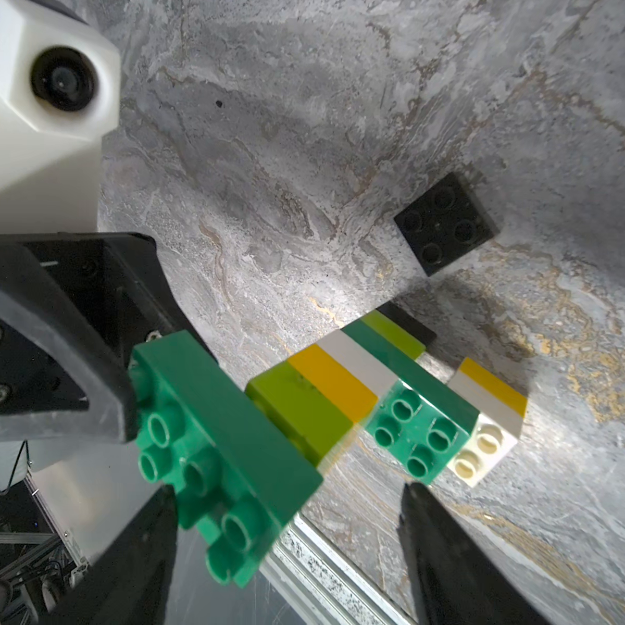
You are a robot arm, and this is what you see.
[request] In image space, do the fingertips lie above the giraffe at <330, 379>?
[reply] No.
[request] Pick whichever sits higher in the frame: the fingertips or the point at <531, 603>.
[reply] The fingertips.
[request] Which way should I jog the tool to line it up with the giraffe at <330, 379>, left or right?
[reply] Right.
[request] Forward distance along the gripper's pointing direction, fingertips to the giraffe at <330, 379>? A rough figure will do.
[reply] ~0.04 m.
